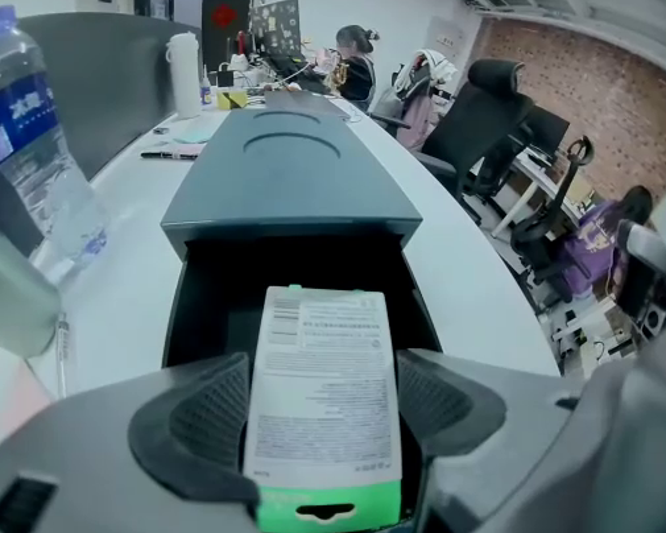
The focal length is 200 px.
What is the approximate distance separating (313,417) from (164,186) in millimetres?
293

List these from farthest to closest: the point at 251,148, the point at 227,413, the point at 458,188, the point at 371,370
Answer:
the point at 458,188 > the point at 251,148 > the point at 371,370 > the point at 227,413

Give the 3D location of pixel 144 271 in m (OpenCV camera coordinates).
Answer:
(-0.163, 0.005, 0.133)

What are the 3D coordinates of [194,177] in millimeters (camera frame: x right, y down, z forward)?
(-88, -57, 104)

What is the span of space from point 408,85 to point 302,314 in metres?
1.67

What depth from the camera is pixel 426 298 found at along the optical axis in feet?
0.55

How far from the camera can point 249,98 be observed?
0.50 meters

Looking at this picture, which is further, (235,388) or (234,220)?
(234,220)

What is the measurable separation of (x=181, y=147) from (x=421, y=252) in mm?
395

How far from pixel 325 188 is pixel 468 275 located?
0.611 ft

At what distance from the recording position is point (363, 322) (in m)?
0.10

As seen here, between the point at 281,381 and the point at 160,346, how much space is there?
0.10 m

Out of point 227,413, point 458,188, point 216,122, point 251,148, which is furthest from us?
point 458,188

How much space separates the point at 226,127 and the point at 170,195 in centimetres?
10.7

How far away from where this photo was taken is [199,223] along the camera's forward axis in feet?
0.28

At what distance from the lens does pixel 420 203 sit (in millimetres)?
265

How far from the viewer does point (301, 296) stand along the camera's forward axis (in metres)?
0.10

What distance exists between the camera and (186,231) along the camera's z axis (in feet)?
0.28

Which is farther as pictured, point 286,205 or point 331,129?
point 331,129

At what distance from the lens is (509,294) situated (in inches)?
7.63

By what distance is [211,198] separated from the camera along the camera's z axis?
0.10 metres

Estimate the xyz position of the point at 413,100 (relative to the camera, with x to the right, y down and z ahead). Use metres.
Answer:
(0.613, -1.233, 1.166)

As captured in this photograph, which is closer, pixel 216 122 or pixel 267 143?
pixel 267 143
